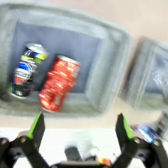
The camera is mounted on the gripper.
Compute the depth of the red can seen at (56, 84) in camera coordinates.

about 26.9 cm

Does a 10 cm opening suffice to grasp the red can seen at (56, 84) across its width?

yep

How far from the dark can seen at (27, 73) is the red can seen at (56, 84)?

about 6.6 cm

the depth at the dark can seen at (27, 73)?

about 24.5 cm

